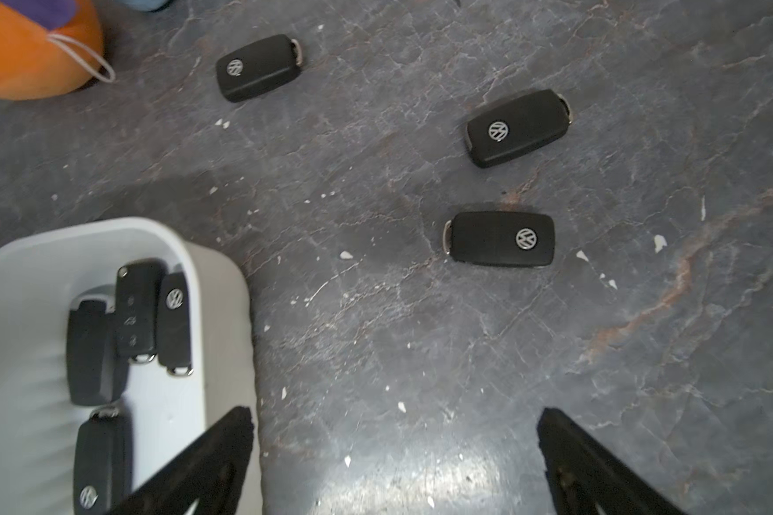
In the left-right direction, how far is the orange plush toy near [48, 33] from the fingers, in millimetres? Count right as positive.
-245
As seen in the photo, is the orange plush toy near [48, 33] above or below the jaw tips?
above
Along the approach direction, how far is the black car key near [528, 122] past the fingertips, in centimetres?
14.9
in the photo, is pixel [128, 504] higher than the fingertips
no
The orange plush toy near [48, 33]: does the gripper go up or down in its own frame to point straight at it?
up
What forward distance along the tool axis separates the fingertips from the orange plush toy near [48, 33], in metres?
0.181
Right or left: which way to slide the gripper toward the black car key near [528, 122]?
right
